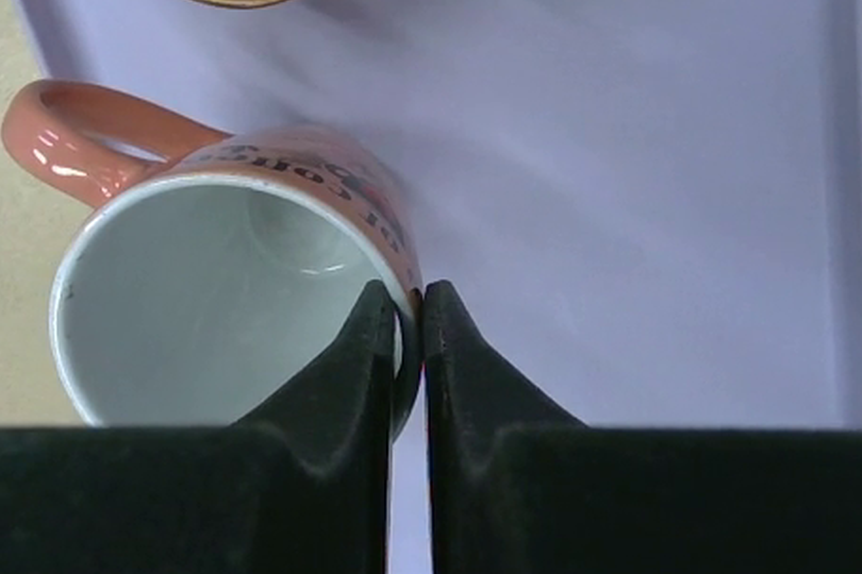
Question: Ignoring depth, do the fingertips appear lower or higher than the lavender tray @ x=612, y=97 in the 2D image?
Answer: Lower

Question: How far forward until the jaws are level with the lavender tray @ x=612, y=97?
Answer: 7.8 centimeters

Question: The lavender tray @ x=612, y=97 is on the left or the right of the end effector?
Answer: Right

